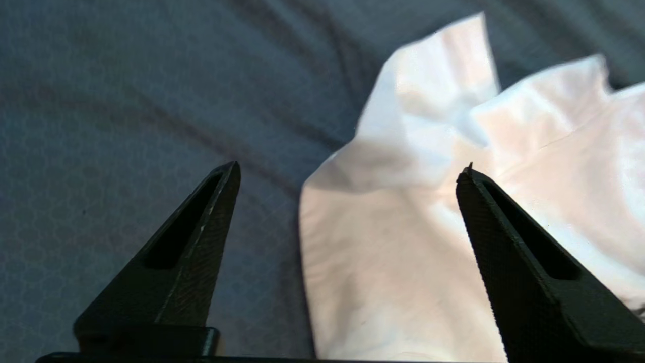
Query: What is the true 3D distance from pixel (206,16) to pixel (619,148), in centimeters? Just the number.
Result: 29.9
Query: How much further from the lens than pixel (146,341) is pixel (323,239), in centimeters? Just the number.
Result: 10.3
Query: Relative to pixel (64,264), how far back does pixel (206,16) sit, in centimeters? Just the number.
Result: 3.1
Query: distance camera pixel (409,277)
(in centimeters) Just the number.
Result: 17.4
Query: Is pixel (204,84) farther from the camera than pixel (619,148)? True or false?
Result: false
